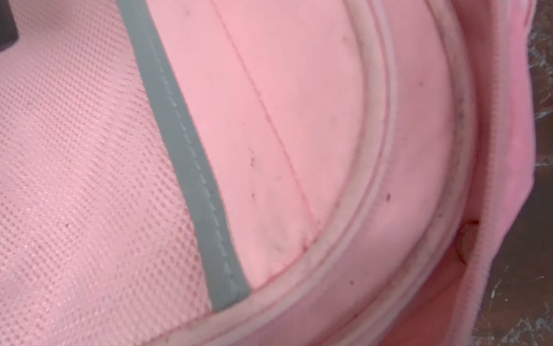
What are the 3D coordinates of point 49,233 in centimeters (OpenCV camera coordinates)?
(-6.8, 1.7, 9.9)

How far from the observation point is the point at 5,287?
100mm

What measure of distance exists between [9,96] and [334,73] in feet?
0.332

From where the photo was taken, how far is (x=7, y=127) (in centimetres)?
10.5

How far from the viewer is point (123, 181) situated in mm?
95

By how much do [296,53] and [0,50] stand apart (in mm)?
80

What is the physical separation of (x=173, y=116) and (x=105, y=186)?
0.095ft

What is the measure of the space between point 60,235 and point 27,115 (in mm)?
38

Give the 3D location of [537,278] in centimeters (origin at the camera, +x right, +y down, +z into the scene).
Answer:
(13.8, 5.3, 20.8)

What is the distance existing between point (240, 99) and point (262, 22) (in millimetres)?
21

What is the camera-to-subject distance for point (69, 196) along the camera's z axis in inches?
3.89

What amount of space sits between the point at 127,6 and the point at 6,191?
6.6 centimetres

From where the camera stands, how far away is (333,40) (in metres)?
0.092

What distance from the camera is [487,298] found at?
20.5 cm

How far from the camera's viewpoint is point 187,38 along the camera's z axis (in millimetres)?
93

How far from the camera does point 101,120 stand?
0.098 meters

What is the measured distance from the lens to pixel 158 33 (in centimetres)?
9.4

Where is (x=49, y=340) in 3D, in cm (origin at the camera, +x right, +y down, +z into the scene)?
(-6.5, 4.5, 9.5)
